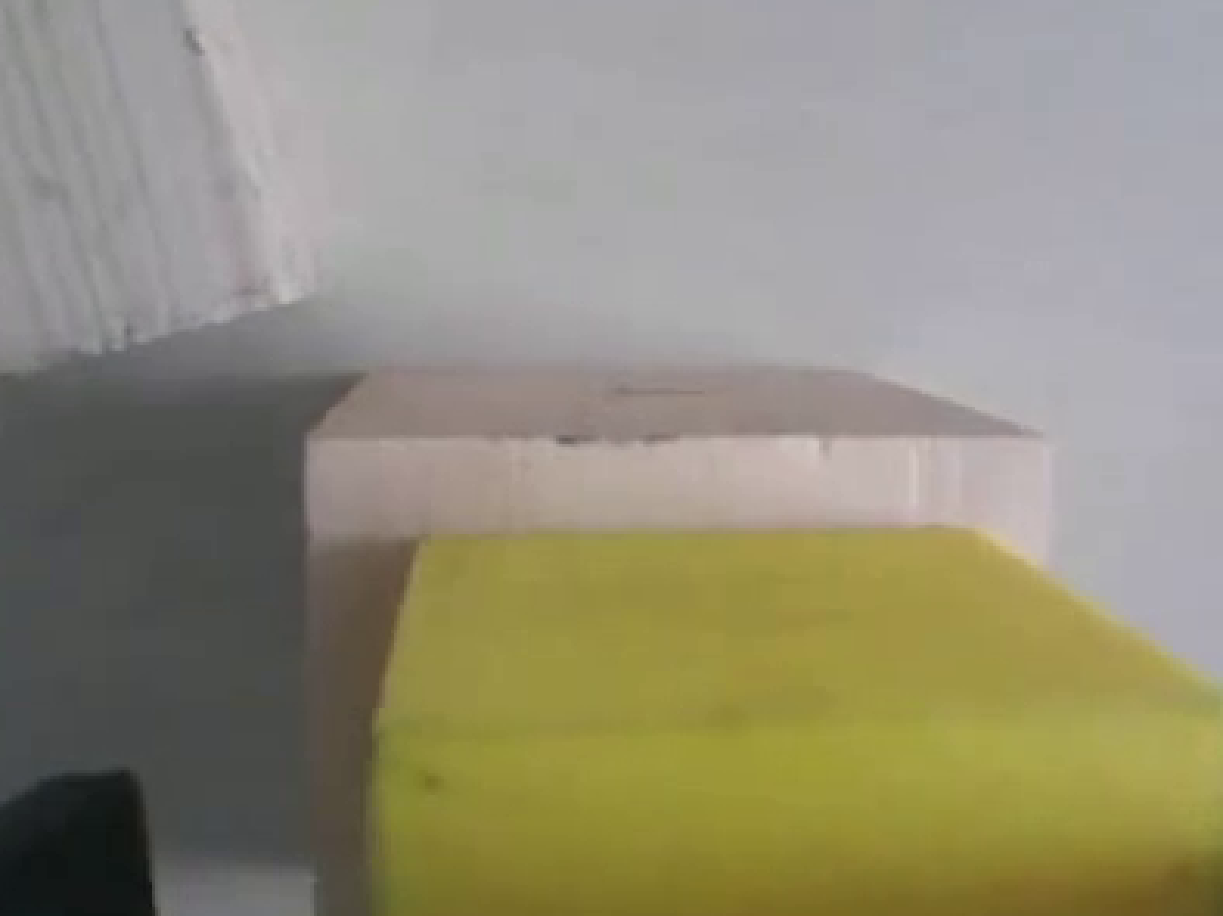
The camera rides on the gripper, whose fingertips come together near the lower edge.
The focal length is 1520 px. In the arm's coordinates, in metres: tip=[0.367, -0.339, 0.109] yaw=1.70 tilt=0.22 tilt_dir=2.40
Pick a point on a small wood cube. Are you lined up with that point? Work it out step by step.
Small wood cube: pixel (13, 100)
Spot straight below the gripper: (742, 897)
Gap right in the image ≈ -0.068 m
Gap up in the image ≈ 0.061 m
Image right, in the arm's axes = (cos(yaw), sin(yaw)) = (cos(1.70), sin(1.70)) = (-0.129, 0.992)
Image up, in the arm's axes = (-sin(yaw), cos(yaw)) = (-0.992, -0.129)
Move = gap right × image right + gap up × image up = -0.068 × (-0.129, 0.992) + 0.061 × (-0.992, -0.129) = (-0.052, -0.075) m
Target = tip + move = (0.367, -0.339) + (-0.052, -0.075) = (0.315, -0.414) m
Distance to move = √((-0.052)² + (-0.075)²) = 0.091 m
Lined up (within 0.02 m)? 0.091 ≥ 0.02, so no
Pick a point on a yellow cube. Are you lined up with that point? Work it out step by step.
Yellow cube: pixel (799, 852)
Spot straight below the gripper: (742, 897)
Gap right in the image ≈ 0.001 m
Gap up in the image ≈ 0.012 m
Image right, in the arm's axes = (cos(yaw), sin(yaw)) = (cos(1.70), sin(1.70)) = (-0.129, 0.992)
Image up, in the arm's axes = (-sin(yaw), cos(yaw)) = (-0.992, -0.129)
Move = gap right × image right + gap up × image up = 0.001 × (-0.129, 0.992) + 0.012 × (-0.992, -0.129) = (-0.012, -0.001) m
Target = tip + move = (0.367, -0.339) + (-0.012, -0.001) = (0.355, -0.340) m
Distance to move = √((-0.012)² + (-0.001)²) = 0.012 m
Lined up (within 0.02 m)? 0.012 < 0.02, so yes
